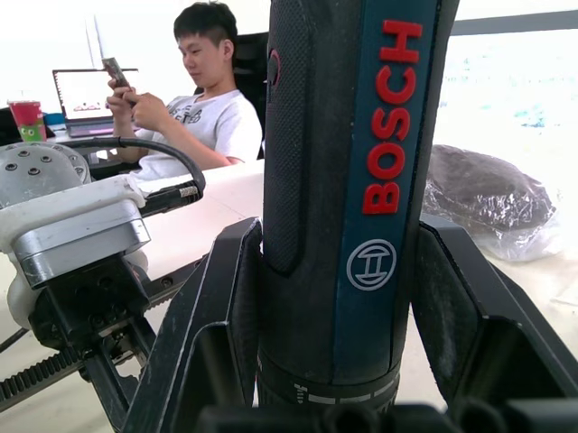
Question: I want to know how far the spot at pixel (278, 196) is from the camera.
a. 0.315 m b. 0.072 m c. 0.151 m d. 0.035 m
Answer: b.

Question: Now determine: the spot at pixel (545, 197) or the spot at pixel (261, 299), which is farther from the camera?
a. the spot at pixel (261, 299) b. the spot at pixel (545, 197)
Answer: b.

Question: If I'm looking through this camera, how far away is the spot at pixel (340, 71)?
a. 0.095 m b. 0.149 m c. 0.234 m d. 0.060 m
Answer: d.

